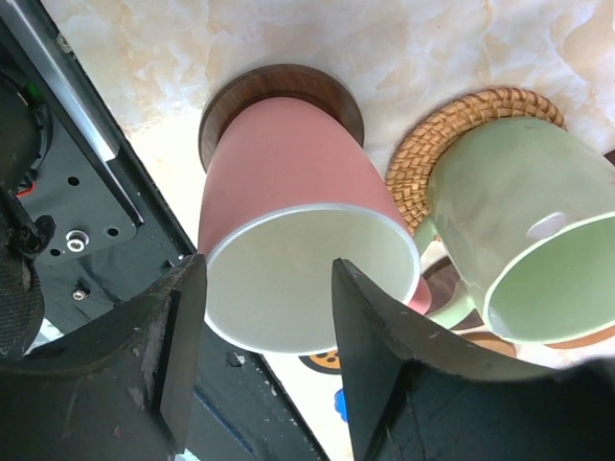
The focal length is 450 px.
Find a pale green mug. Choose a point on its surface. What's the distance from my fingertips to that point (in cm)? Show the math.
Where the fingertips would meet: pixel (264, 269), depth ≈ 14.9 cm
Pale green mug: pixel (569, 249), depth ≈ 24.1 cm
Forward = object depth − fingertip depth = 24.1 − 14.9 = 9.2 cm
Right of the fingertips ≈ 16.4 cm
Down from the fingertips ≈ 0.2 cm
Total distance = √(forward² + right² + down²) = √(9.2² + 16.4² + 0.2²) = 18.8 cm
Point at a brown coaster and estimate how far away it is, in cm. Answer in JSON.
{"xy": [493, 105], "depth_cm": 23.9}
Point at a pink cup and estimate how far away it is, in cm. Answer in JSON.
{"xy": [295, 144], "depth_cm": 17.1}
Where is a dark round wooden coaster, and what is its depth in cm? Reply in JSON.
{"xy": [280, 79], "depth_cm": 22.0}
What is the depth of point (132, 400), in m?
0.071
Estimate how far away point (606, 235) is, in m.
0.224
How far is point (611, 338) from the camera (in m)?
0.398
